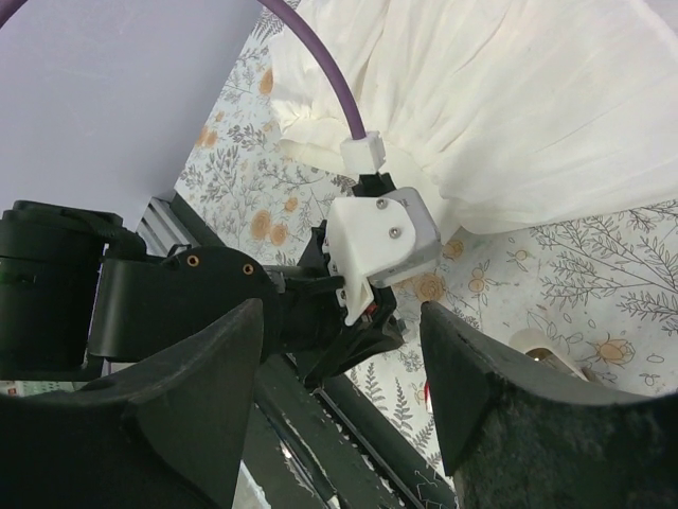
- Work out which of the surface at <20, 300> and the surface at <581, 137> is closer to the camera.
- Should be the surface at <20, 300>.
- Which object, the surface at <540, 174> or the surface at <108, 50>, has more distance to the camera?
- The surface at <108, 50> is farther.
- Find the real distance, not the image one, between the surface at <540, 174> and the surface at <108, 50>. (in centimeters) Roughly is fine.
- I get 62 cm.
